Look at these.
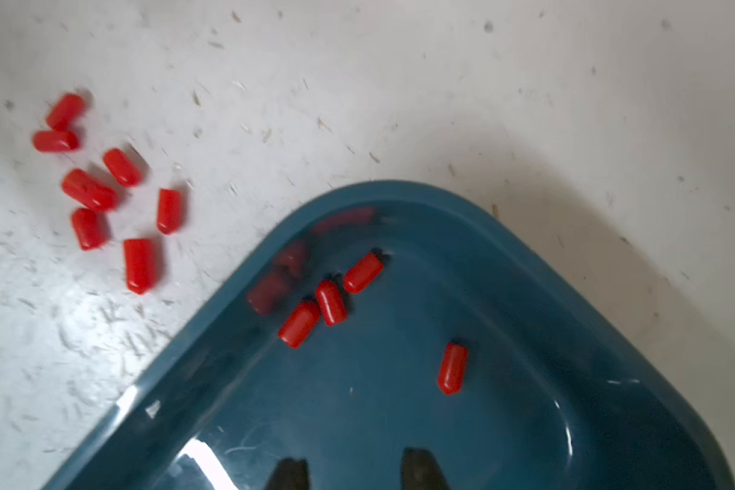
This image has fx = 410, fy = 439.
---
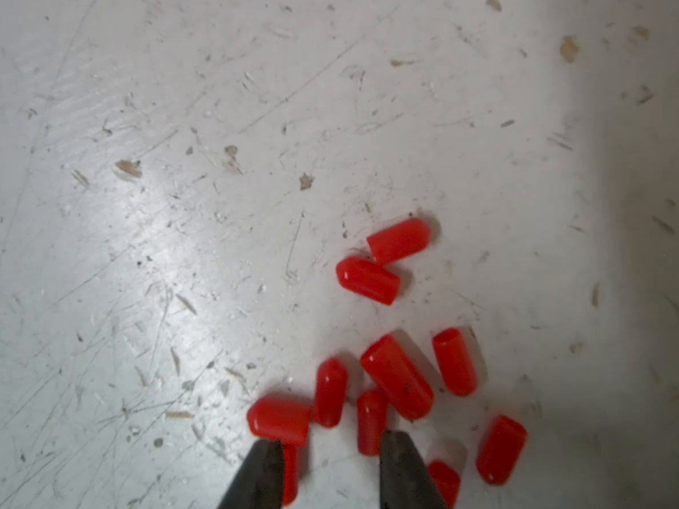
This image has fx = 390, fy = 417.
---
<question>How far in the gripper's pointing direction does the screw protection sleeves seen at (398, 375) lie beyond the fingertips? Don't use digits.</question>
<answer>Two centimetres</answer>
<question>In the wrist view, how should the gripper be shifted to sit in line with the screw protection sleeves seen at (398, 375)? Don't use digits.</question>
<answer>Two centimetres to the right, one centimetre up</answer>
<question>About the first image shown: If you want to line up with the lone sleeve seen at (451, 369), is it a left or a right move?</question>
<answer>Right</answer>
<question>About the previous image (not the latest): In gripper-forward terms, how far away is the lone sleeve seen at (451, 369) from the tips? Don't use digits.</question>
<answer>Seven centimetres</answer>
